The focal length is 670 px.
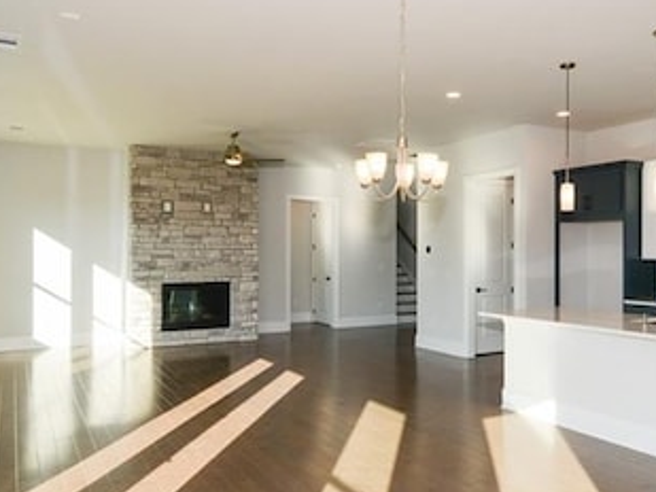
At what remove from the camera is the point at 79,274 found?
10.00 m

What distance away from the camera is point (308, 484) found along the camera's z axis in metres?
4.00

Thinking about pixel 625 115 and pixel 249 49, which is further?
pixel 625 115

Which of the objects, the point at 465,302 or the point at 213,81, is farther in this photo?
the point at 465,302

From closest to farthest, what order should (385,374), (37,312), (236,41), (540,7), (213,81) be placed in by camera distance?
1. (540,7)
2. (236,41)
3. (213,81)
4. (385,374)
5. (37,312)

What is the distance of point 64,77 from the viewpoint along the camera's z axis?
6.07 meters

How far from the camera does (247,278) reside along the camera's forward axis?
10567 millimetres

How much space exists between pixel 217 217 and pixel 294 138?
2.24 meters

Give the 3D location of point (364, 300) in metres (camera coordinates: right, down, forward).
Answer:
(0.68, 0.99, 12.04)

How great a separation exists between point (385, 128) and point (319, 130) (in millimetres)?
816

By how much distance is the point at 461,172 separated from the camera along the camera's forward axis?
8654 millimetres

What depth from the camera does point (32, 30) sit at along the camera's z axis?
485 cm

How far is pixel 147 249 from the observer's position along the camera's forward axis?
9.91 m

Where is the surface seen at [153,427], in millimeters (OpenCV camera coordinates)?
(-1370, 1452, 5375)

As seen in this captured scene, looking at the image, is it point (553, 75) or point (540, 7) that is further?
point (553, 75)

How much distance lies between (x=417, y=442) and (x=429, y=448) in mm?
179

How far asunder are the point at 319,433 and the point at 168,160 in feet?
20.0

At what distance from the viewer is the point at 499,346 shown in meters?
8.68

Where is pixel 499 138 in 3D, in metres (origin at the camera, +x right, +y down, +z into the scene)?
(2.10, -1.29, 8.01)

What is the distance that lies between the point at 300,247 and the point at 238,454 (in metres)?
8.28

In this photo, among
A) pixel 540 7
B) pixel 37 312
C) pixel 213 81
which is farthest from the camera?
pixel 37 312

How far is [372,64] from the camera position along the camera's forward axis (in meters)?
5.38

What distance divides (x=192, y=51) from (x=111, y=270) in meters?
5.78
